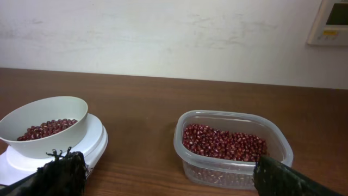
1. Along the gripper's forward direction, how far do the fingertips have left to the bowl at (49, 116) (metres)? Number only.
0.207
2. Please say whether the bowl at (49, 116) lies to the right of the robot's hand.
No.
